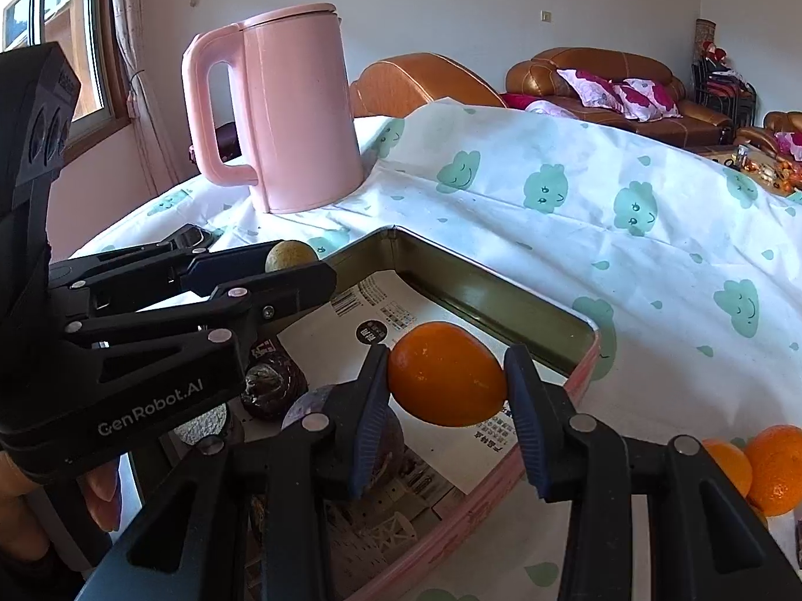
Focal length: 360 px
Passing an item from the spot of the pink kettle to the spot of the orange located at column 446, row 377, which image direction does it move: right or left?
(A) left
(B) right
B
To check whether a tray fits between them, you run a ruler from the orange located at column 446, row 377 toward the pink kettle. Which way in the picture does it point, right or left?
(A) left
(B) right
A
If I tell someone to run a cable straight from the camera to one object, which needs less cable, the pink kettle or the orange located at column 446, row 377?
(A) the pink kettle
(B) the orange
B
In a nearest-first ordering of the orange located at column 446, row 377 and the pink kettle by distance from the camera, would placing the pink kettle first be wrong or correct?
(A) correct
(B) wrong
B
If each had a box made to fit it snugly and you swapped their boxes, which would not fit in its new box, the orange located at column 446, row 377 or the pink kettle?
(A) the orange
(B) the pink kettle
B
Would making a life-size cutout of the orange located at column 446, row 377 as large as the pink kettle really is require scaling it down?
(A) yes
(B) no
B
